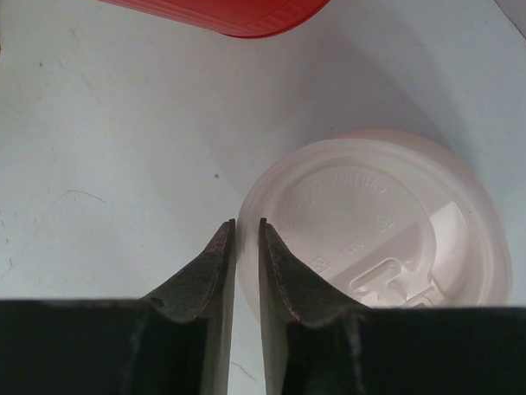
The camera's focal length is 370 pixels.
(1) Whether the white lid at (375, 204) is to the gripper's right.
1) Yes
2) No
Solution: 1)
